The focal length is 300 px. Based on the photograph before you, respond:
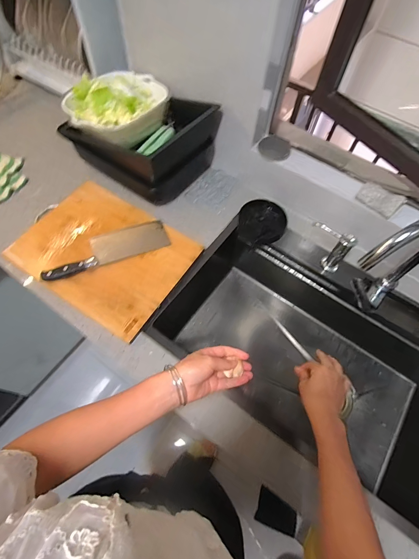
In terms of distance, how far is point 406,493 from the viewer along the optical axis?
61.7 cm

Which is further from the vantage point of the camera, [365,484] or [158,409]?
[365,484]

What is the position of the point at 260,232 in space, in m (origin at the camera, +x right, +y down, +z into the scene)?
(0.128, -0.118, 0.752)

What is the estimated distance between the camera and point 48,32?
2.677 feet

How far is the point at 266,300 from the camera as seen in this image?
91.2 cm

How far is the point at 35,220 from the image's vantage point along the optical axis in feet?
2.505

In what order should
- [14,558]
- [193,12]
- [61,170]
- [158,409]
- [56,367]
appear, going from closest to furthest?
1. [14,558]
2. [158,409]
3. [193,12]
4. [61,170]
5. [56,367]

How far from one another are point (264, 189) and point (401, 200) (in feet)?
1.029

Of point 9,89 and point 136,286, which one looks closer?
point 136,286

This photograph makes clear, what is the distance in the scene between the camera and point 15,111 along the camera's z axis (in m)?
0.940

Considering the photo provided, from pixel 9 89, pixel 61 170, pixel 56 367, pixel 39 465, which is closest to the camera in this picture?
pixel 39 465

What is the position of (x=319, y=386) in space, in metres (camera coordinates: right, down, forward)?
(0.182, 0.177, 0.493)

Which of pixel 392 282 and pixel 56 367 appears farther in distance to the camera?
pixel 56 367

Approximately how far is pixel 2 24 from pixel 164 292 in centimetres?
91.6

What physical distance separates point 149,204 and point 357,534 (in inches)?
28.83

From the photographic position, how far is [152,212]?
77.2cm

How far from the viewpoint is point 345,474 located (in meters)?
0.399

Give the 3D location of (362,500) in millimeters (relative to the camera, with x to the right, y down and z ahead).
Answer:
(195, 281, 379)

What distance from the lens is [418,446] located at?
2.156ft

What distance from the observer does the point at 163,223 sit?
0.751 metres

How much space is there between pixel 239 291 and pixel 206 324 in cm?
14.7

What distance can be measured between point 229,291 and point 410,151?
0.567 meters

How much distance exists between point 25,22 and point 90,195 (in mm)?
540
